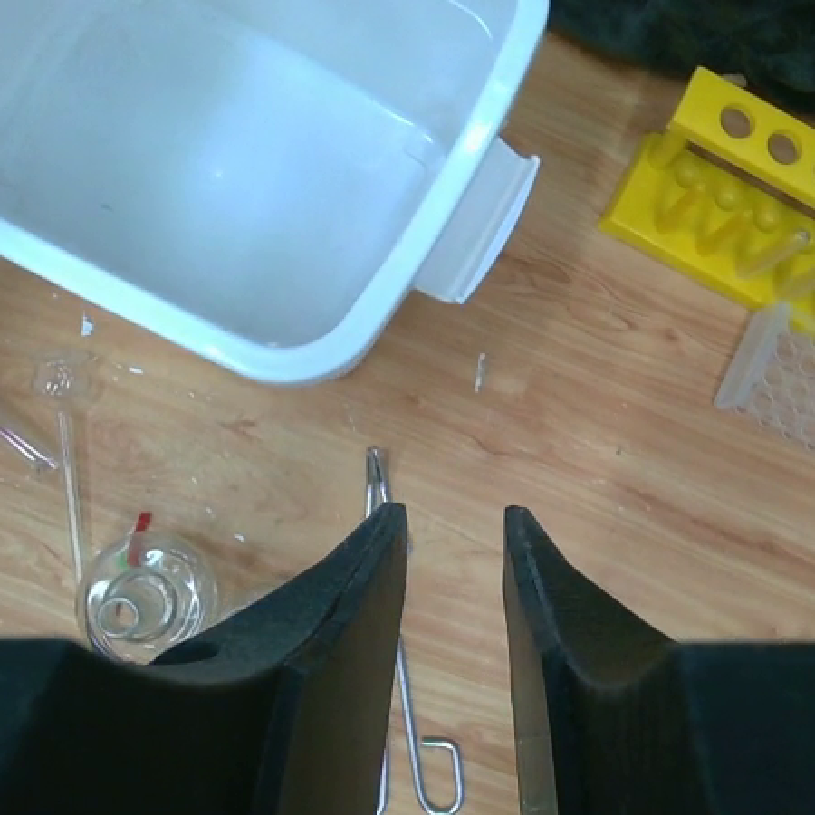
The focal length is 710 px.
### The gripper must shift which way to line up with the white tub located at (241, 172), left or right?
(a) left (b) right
(a)

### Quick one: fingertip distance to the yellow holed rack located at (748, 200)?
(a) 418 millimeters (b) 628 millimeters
(a)

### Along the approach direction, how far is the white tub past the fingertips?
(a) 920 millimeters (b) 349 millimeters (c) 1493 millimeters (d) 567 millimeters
(b)

